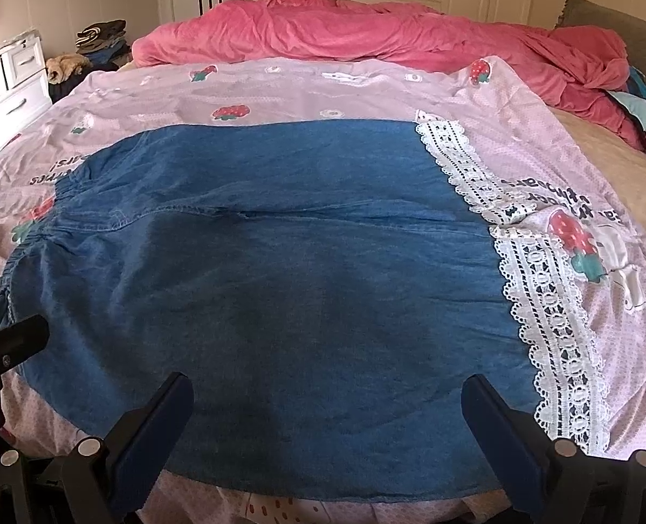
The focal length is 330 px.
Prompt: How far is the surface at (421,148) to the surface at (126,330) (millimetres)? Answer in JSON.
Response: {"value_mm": 365}

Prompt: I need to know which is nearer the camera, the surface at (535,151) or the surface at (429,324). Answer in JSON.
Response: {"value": "surface at (429,324)"}

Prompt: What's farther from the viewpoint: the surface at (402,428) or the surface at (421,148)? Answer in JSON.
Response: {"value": "surface at (421,148)"}

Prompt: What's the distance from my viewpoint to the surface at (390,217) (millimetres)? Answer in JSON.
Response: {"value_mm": 269}

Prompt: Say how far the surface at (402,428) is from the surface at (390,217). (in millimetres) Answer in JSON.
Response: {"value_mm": 170}

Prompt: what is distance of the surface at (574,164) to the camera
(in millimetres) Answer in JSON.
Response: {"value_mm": 379}

